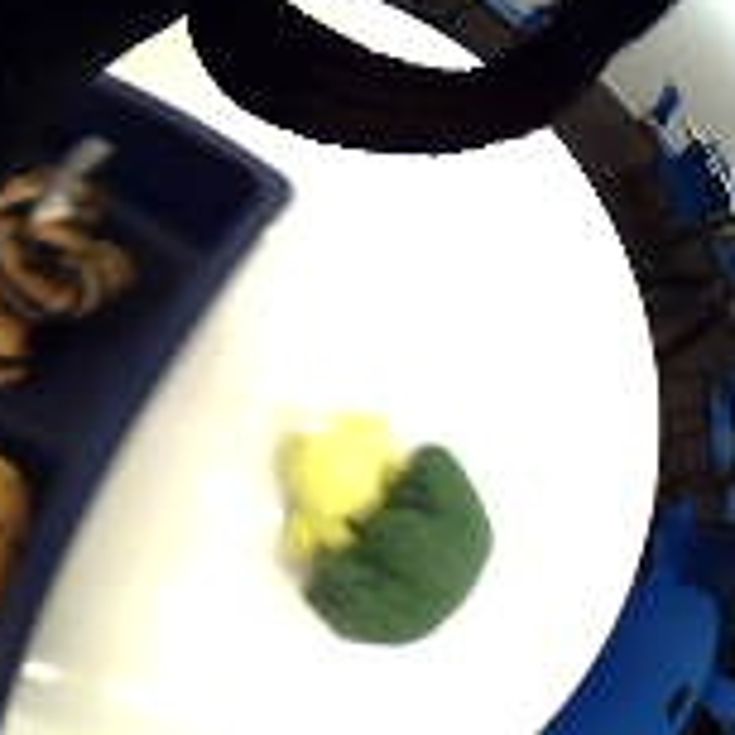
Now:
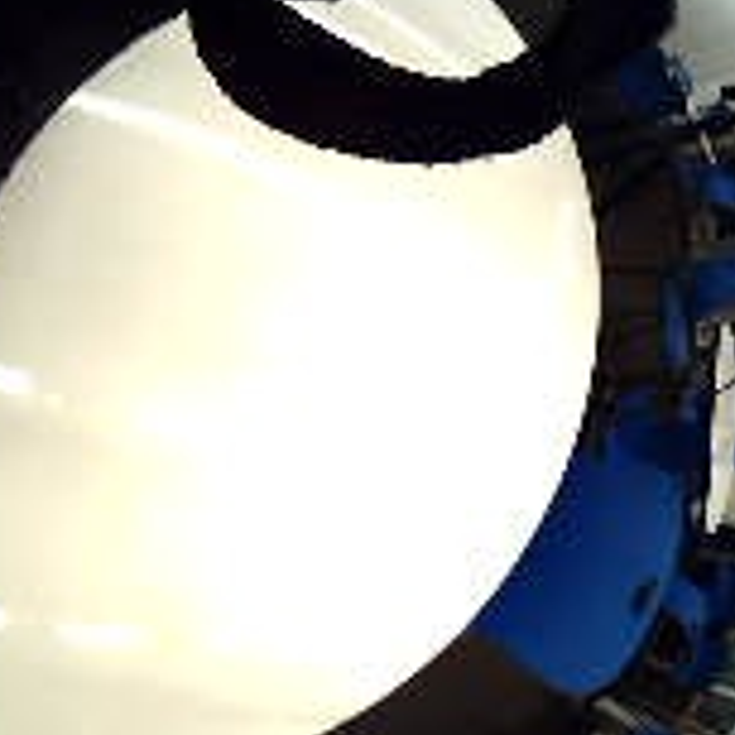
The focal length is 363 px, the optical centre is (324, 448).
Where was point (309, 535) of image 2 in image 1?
[424, 683]
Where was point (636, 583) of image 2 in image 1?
[675, 683]
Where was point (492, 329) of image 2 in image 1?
[570, 507]
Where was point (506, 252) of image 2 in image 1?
[586, 437]
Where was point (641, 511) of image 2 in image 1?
[680, 626]
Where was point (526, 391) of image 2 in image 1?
[591, 551]
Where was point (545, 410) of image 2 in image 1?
[604, 563]
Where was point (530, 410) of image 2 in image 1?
[593, 566]
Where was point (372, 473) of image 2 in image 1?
[473, 634]
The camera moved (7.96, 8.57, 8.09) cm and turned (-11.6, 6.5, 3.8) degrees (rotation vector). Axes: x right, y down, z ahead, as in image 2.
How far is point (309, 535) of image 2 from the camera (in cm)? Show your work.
Match in image 1: (424, 683)
Lens distortion: too large to triangulate
Depth by eye: about 25.9 cm
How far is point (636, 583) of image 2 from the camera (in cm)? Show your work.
Match in image 1: (675, 683)
Lens distortion: too large to triangulate
Depth by eye: about 51.9 cm
